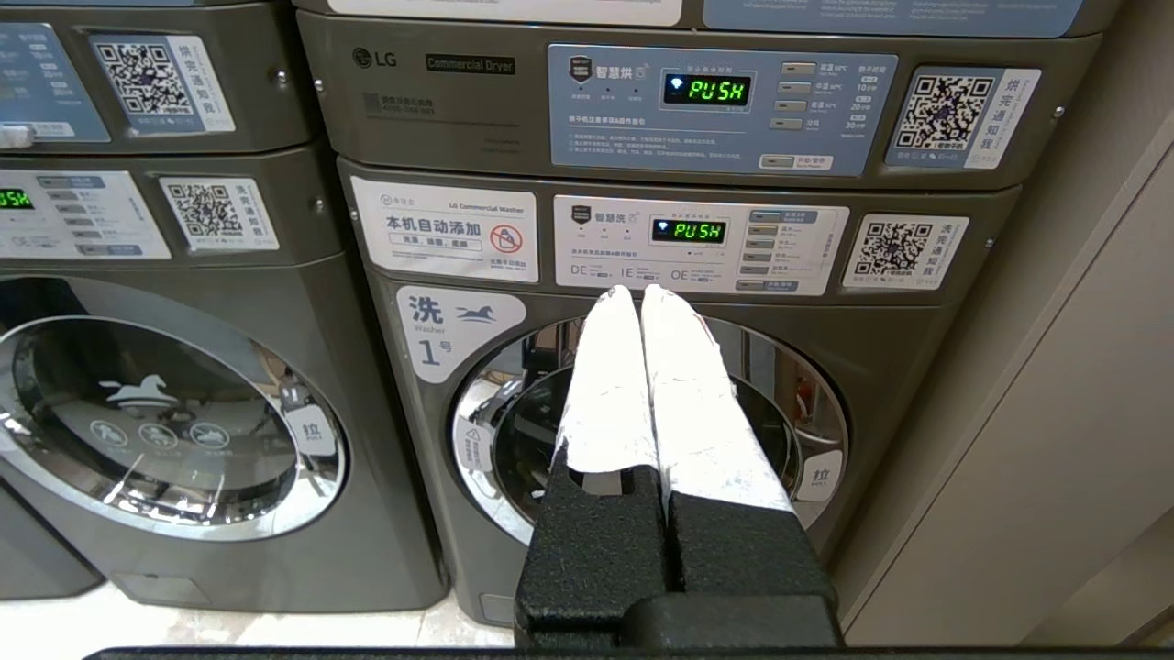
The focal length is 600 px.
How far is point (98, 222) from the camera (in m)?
0.628
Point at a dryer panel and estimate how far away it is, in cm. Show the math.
Pixel: (714, 111)
Edge pixels: (549, 105), (879, 116)
Size in the image = sqrt((879 - 549)**2 + (116 - 105)**2) = 330 px
True size ~ 27.8 cm
Distance = focal length * true size / size in the image = 600 * 27.8 / 330 = 50.5 cm
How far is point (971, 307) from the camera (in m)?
0.696
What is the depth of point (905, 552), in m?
0.928
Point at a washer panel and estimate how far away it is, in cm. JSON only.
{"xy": [698, 243], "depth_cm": 58.7}
